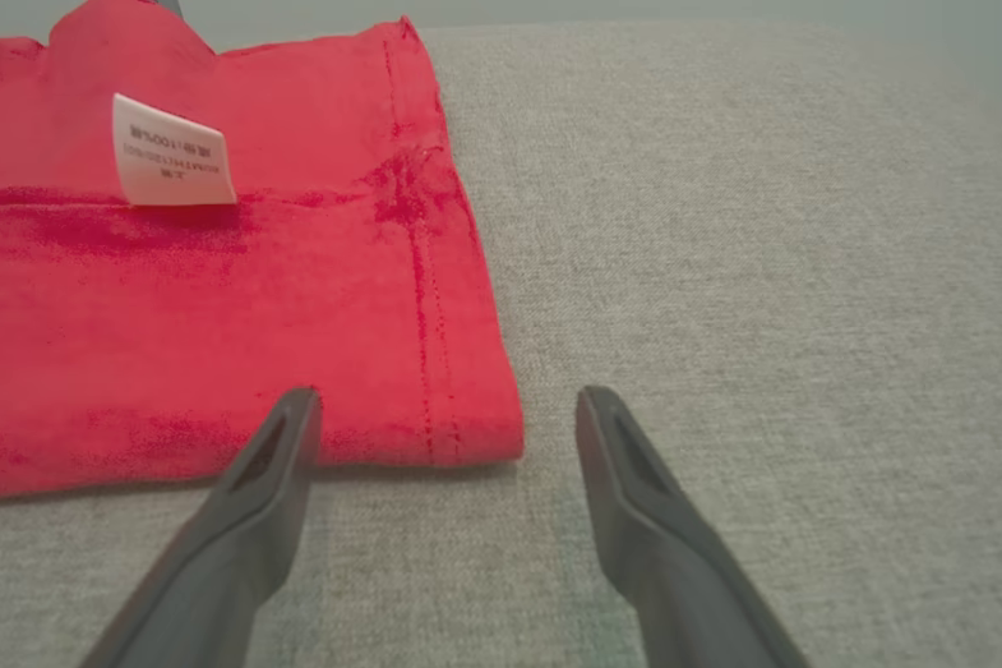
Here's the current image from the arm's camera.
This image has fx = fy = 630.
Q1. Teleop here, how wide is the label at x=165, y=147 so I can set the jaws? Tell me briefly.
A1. The true width of the label at x=165, y=147 is 2.4 centimetres.

